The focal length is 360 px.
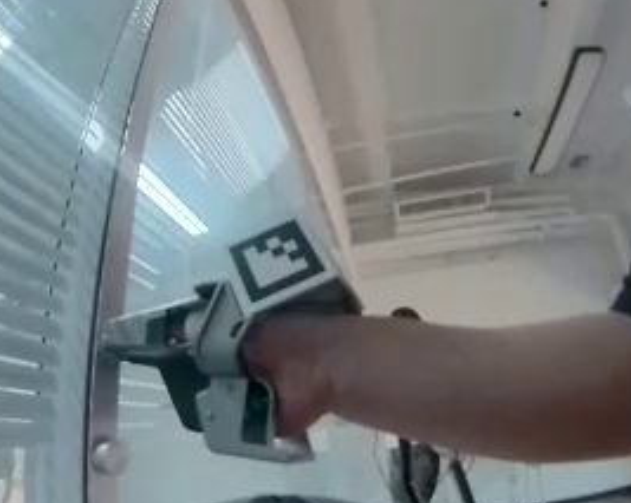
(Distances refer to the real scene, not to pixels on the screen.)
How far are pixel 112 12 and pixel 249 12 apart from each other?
941 millimetres

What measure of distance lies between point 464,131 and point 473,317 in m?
1.91

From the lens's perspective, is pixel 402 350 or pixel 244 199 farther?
pixel 244 199

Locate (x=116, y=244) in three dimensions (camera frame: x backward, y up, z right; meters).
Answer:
(-0.326, 0.013, -0.198)

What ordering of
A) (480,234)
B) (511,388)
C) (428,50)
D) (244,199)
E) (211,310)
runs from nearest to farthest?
(511,388) < (211,310) < (244,199) < (428,50) < (480,234)

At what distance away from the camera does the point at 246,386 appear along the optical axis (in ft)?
0.68

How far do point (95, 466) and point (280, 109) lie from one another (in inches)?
58.94

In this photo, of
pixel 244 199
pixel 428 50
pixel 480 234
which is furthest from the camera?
pixel 480 234

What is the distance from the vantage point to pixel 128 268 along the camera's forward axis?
1.089ft

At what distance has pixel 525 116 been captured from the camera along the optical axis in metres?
3.35

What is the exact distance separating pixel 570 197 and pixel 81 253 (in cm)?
475.8

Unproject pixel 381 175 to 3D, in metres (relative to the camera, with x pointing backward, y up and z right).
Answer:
(-4.089, 0.852, 0.744)

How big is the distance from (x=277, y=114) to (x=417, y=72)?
206.8 cm

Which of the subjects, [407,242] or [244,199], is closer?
[244,199]

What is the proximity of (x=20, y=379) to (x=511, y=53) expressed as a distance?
3632 mm

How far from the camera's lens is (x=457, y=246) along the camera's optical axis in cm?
388.5

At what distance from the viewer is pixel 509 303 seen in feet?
12.21

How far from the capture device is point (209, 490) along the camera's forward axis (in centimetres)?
40.1

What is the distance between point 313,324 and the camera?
219 mm

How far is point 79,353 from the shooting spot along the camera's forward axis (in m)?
0.25

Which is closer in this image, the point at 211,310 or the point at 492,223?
the point at 211,310

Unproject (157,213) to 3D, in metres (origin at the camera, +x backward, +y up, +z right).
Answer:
(-0.438, 0.055, -0.203)

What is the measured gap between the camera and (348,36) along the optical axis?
8.749ft
